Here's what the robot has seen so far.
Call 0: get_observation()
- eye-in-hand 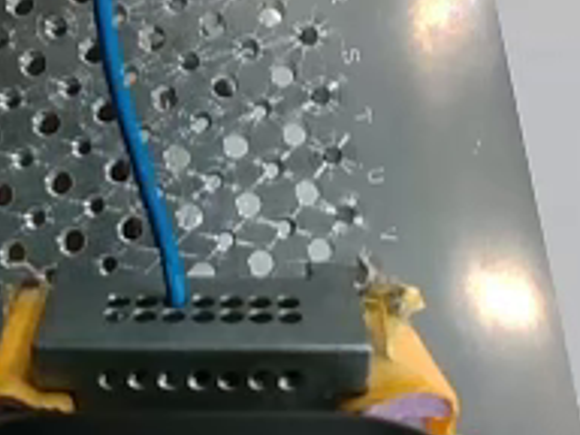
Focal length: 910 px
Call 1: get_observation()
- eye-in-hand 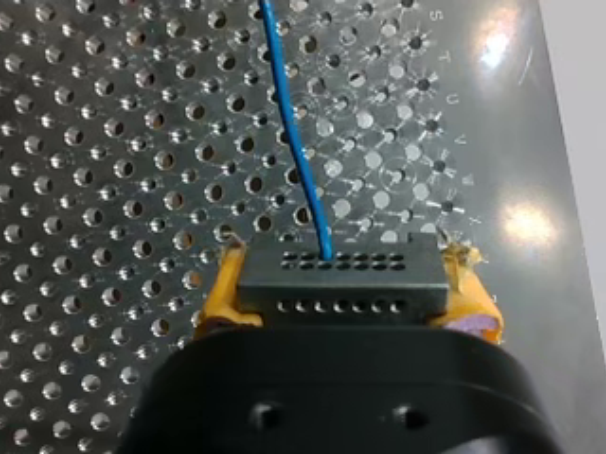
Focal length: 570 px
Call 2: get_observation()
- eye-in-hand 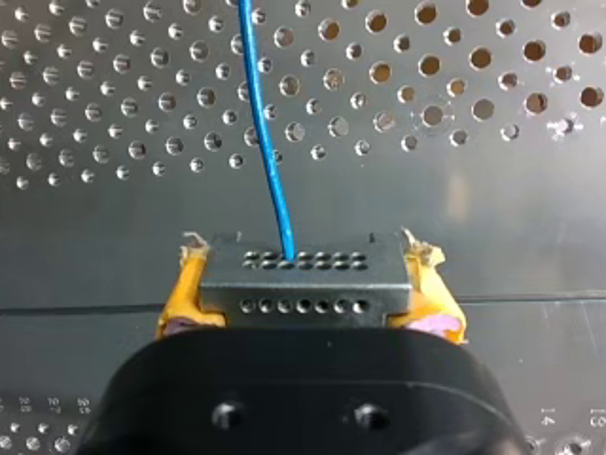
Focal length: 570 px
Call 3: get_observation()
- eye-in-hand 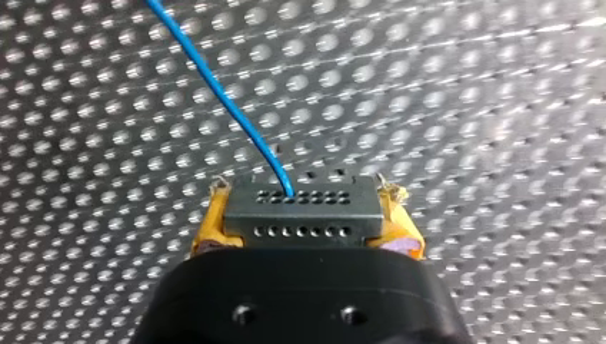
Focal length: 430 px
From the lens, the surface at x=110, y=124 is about 0.284 m away.
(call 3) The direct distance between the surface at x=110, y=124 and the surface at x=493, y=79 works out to 0.240 m.
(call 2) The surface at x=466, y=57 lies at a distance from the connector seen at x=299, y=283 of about 0.169 m.
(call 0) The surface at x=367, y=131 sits 0.312 m from the camera.
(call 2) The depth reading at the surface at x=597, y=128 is 0.235 m.
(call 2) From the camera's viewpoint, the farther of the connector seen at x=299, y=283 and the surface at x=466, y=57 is the surface at x=466, y=57.
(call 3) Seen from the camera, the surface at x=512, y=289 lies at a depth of 0.291 m.
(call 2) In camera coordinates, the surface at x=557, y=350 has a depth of 0.255 m.
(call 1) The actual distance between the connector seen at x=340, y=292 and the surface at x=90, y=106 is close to 0.223 m.
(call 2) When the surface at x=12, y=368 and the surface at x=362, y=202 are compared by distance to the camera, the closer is the surface at x=362, y=202.
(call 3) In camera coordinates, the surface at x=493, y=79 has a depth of 0.248 m.
